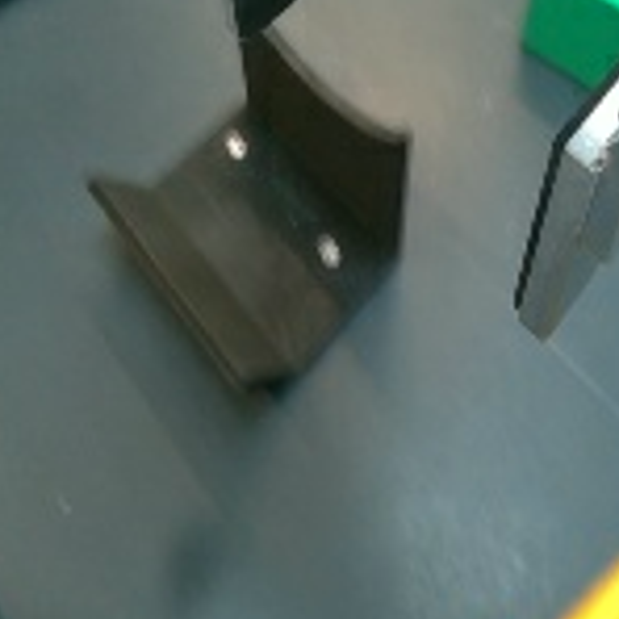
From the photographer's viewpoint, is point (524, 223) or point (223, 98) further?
point (223, 98)

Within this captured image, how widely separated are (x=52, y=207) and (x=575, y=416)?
289 millimetres

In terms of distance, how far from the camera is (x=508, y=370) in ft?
1.039

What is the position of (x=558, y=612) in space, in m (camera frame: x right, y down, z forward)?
(0.105, 0.096, 0.272)

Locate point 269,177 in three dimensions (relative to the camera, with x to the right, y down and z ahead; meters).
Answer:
(-0.021, -0.055, 0.361)

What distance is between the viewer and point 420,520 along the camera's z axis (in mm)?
291

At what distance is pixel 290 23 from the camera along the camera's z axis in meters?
0.420

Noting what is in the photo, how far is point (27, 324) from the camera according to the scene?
34.3cm

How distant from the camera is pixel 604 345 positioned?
1.043ft

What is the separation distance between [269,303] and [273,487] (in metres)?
0.069

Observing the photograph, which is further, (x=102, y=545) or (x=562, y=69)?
(x=562, y=69)

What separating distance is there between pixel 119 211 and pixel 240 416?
0.095 meters

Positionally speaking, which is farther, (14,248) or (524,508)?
(14,248)

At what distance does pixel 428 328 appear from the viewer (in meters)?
0.328

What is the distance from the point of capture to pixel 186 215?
355 millimetres

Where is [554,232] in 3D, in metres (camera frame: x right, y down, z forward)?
(0.045, -0.011, 0.115)

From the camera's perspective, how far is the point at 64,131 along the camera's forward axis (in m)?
0.393

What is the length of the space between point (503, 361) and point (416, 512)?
73 mm

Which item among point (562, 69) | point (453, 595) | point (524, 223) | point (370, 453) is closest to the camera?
point (453, 595)

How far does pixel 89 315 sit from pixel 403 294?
16.1 centimetres

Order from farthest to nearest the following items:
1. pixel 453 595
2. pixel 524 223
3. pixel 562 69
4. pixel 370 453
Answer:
pixel 562 69 → pixel 524 223 → pixel 370 453 → pixel 453 595

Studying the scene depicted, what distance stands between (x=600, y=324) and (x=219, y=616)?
0.689 ft

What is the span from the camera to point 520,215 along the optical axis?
0.352 m
